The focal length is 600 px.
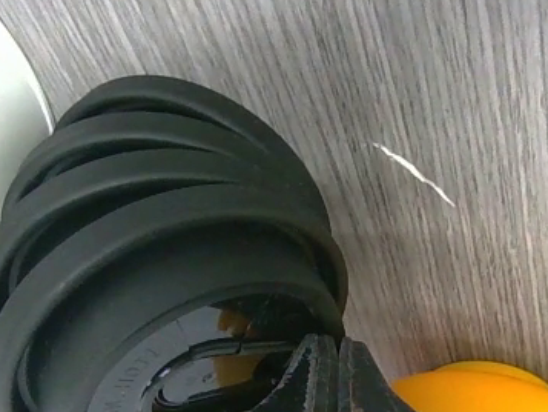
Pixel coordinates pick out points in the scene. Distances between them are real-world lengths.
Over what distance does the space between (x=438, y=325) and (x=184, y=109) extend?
0.317 ft

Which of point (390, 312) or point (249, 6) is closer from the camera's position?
point (249, 6)

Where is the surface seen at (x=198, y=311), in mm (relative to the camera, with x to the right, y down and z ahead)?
(-15, 22, 124)

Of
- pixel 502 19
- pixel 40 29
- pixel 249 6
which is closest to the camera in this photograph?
pixel 502 19

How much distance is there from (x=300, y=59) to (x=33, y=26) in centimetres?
7.5

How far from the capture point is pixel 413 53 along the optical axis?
13.5cm

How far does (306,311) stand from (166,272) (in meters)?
0.033

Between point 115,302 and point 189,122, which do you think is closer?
point 115,302

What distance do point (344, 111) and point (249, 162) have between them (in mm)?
27

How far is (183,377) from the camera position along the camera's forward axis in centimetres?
13.3

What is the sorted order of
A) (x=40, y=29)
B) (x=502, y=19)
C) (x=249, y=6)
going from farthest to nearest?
(x=40, y=29) > (x=249, y=6) > (x=502, y=19)

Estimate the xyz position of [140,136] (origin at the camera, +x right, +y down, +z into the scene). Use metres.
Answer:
(-0.030, -0.016, 0.145)

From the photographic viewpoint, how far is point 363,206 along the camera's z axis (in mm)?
165

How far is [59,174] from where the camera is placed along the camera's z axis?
15.0cm

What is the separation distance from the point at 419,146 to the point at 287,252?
43 millimetres

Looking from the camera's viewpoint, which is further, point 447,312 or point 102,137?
point 447,312

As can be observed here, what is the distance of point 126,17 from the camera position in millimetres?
160

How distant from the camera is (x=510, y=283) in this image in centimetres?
16.0

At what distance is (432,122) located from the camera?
0.143 meters

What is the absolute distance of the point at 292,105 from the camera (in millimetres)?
156

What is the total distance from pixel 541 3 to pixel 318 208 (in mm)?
73

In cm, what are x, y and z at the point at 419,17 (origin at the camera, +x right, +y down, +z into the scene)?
(3.1, -4.0, 13.1)

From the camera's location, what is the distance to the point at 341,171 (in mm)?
161
